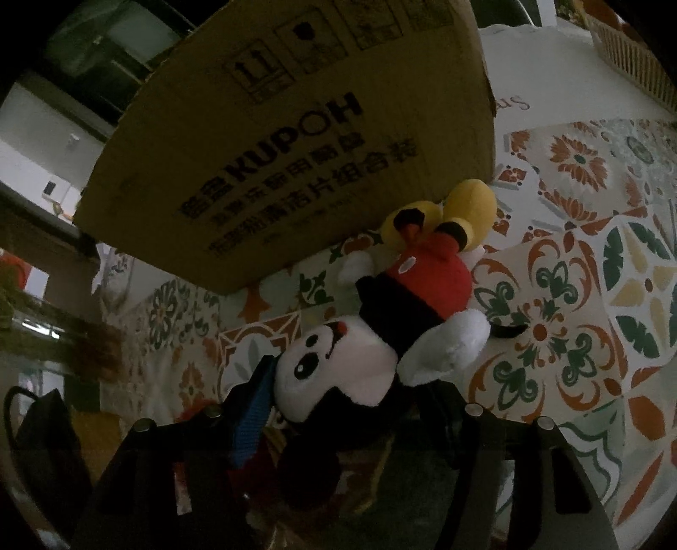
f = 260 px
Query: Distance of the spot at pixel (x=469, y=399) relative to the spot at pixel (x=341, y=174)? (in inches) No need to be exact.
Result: My estimate is 5 inches.
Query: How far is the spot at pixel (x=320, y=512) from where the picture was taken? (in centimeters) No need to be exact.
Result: Roughly 12 centimeters.
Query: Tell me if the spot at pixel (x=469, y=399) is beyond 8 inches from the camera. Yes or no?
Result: no
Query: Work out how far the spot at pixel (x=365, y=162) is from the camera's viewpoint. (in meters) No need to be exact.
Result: Roughly 0.11 meters.
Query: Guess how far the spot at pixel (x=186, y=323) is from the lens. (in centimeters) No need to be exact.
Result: Close to 24 centimeters.
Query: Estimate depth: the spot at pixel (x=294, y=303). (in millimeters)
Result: Depth: 181 millimeters.
